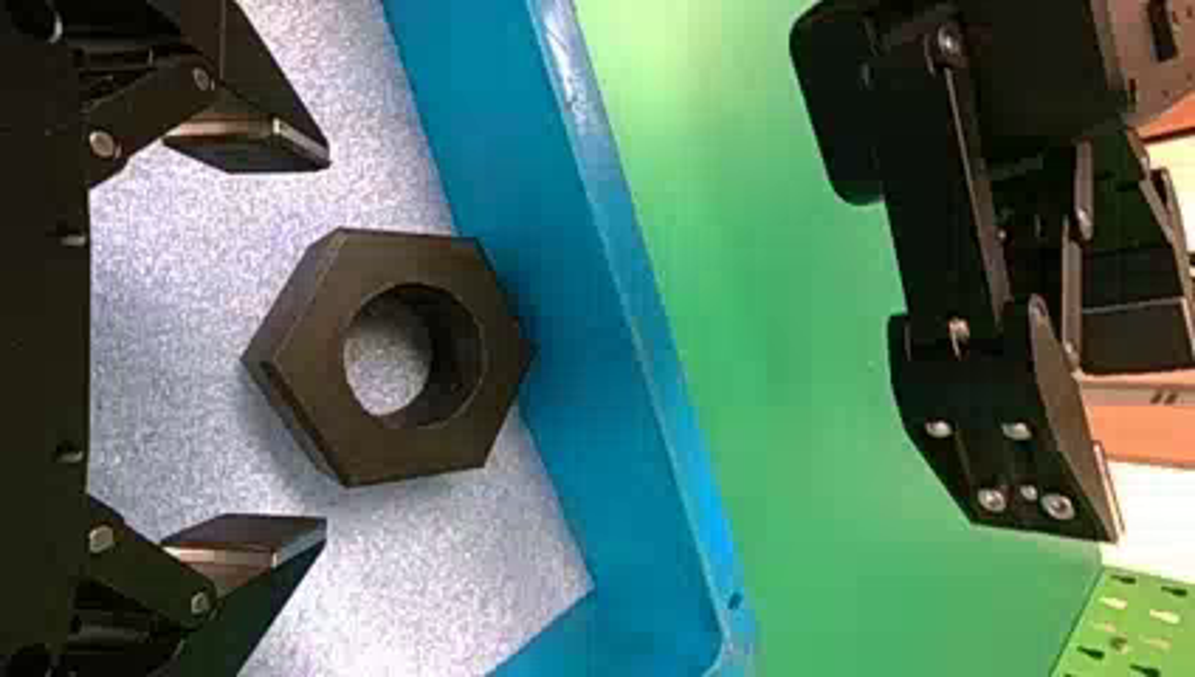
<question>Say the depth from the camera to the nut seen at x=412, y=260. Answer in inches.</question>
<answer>I'd say 8.9 in.</answer>
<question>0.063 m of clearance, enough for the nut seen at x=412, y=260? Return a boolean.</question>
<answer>false</answer>
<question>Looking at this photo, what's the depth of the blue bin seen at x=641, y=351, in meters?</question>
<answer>0.217 m.</answer>
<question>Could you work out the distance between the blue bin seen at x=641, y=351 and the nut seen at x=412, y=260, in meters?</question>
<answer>Approximately 0.091 m.</answer>
